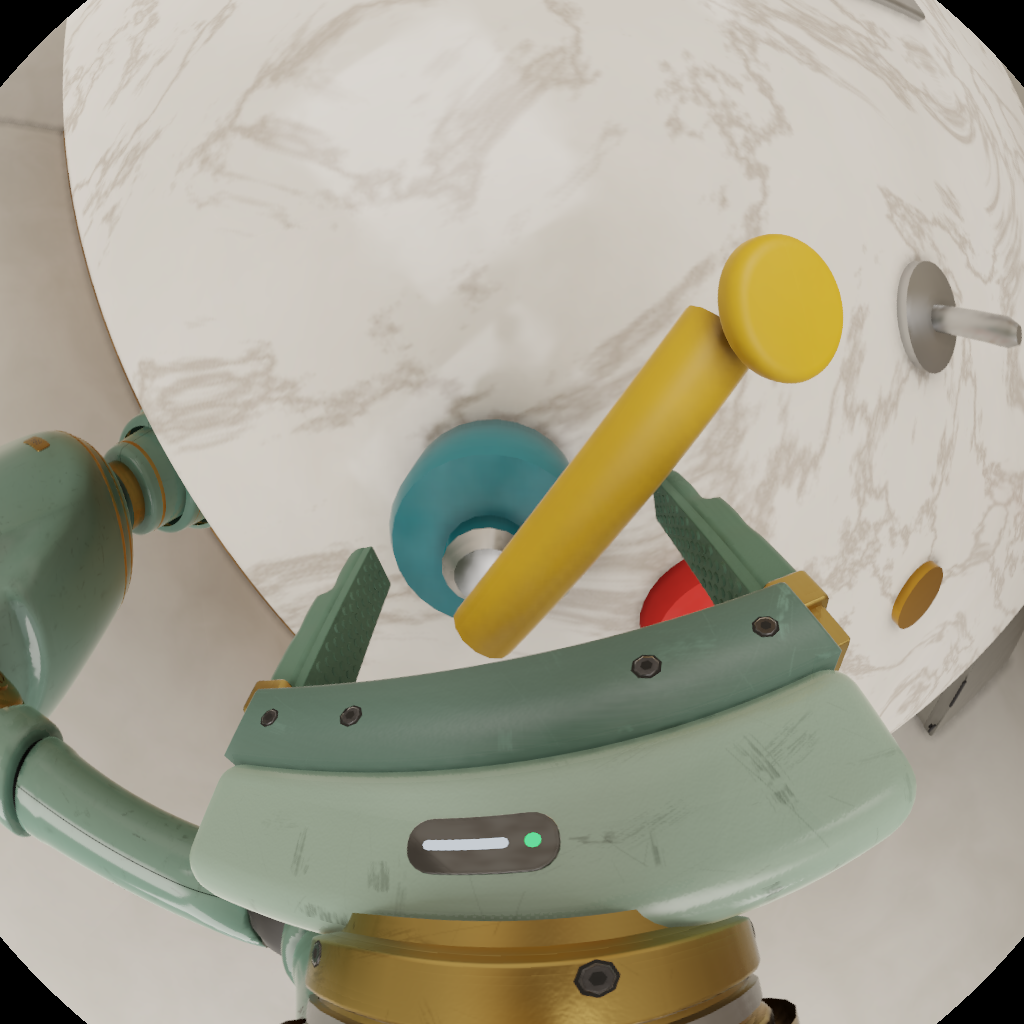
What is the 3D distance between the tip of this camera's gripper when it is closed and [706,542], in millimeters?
74

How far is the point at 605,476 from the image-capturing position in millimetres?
100

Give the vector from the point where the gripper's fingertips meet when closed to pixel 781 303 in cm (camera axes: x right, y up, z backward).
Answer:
(5.8, 5.3, 8.8)

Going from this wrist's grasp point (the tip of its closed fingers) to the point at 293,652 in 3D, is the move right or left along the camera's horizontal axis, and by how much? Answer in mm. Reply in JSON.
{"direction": "left", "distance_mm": 64}

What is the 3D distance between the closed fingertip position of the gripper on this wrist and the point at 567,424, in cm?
8.4

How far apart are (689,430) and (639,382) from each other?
0.02m

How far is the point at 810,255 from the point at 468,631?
140 mm

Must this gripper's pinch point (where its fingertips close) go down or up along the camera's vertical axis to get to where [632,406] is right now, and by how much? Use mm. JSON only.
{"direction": "up", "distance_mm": 35}

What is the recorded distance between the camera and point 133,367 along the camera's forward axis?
17.9cm

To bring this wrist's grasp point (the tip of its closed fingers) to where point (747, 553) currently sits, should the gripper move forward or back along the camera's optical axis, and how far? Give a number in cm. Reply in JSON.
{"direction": "back", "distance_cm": 6.6}

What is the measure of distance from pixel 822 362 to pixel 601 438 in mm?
61

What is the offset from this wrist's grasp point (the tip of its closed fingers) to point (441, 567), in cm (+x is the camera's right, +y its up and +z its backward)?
(-3.3, -1.8, -3.2)

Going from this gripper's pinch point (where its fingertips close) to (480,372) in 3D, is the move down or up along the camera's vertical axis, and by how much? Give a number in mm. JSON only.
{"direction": "up", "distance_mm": 80}

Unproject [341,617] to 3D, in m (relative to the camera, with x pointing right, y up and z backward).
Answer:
(-0.055, -0.034, -0.117)

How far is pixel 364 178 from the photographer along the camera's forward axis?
14.8 centimetres

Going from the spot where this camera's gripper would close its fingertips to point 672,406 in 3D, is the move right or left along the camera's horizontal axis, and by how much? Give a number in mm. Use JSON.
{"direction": "right", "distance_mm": 39}

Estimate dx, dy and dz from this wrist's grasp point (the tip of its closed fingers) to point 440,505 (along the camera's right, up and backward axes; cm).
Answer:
(-3.1, 1.1, -1.9)

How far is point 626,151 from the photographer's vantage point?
0.469 ft

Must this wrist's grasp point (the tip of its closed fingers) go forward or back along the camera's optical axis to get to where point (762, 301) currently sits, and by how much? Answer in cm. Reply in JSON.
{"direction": "back", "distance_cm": 8.8}

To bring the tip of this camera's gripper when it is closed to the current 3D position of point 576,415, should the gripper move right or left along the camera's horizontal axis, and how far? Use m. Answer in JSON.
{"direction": "right", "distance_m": 0.034}
